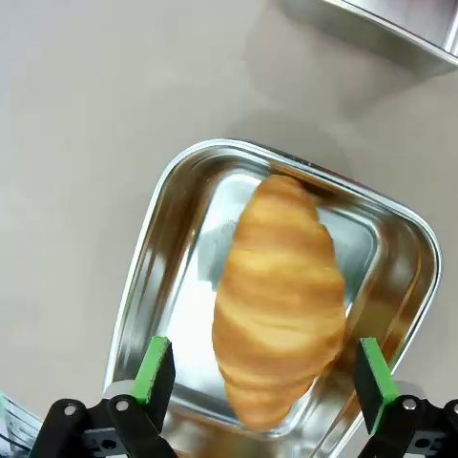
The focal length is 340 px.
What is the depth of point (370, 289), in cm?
18.8
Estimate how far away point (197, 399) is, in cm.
21.4
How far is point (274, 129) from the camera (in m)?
0.181
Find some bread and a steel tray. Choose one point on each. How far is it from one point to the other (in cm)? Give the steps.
Bread: pixel (280, 309), depth ~ 15.0 cm
Steel tray: pixel (387, 250), depth ~ 18.3 cm
Difference across the image ~ 6.5 cm
Depth difference = 18.3 - 15.0 = 3.3 cm
Distance = sqrt(difference across the image**2 + depth difference**2) = sqrt(6.5**2 + 3.3**2) = 7.3 cm
